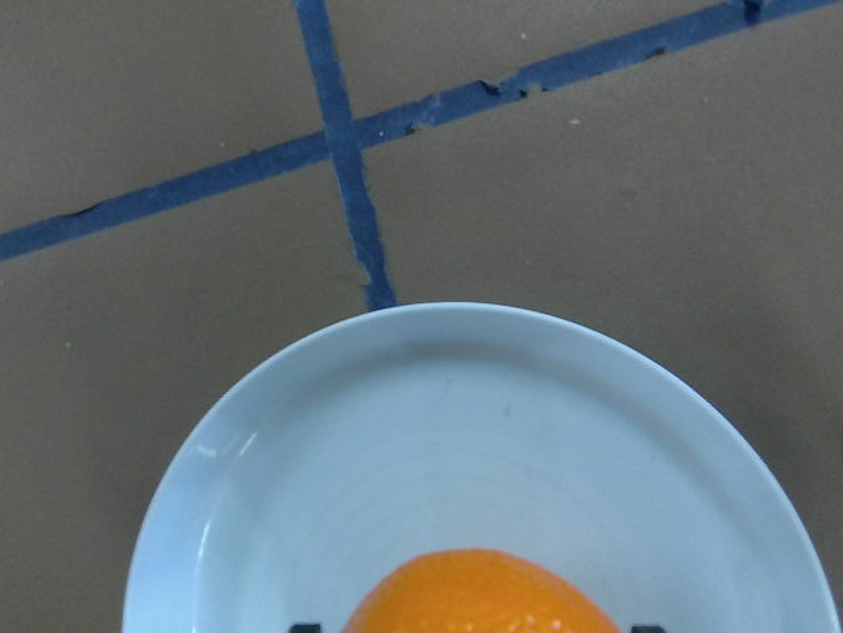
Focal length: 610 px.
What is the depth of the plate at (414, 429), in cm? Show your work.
Real span ≈ 16.0 cm
Edge pixels: (170, 468), (764, 468)
Apparent span = 764 - 170 = 594 px
Distance from the camera = focal length × real span / apparent span = 610 × 16.0 / 594 = 16.4 cm
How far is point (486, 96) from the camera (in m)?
0.19
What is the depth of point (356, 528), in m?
0.18
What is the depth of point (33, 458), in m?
0.21
